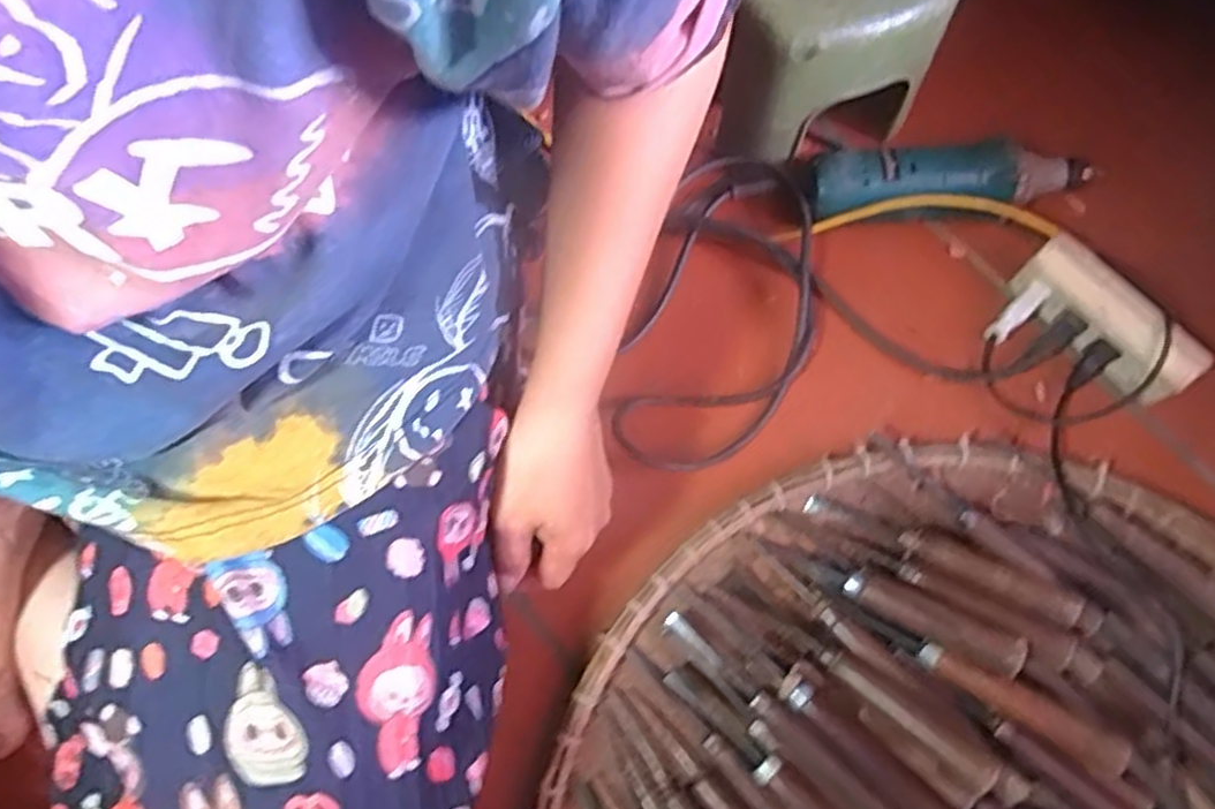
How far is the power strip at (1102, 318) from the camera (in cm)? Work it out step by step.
Opposite edges: (1025, 262), (1182, 392)
Actual span ≈ 14.1 cm
Apparent span = √((1182 - 1025)² + (392 - 262)²) = 204 px
Focal length ≈ 810 px
Depth = focal length × actual span / apparent span = 810 × 14.1 / 204 = 56.0 cm
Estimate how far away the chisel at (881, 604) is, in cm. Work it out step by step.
Opposite edges: (767, 531), (1022, 672)
Actual span ≈ 18.1 cm
Apparent span = √((1022 - 767)² + (672 - 531)²) = 291 px
Depth = focal length × actual span / apparent span = 810 × 18.1 / 291 = 50.4 cm
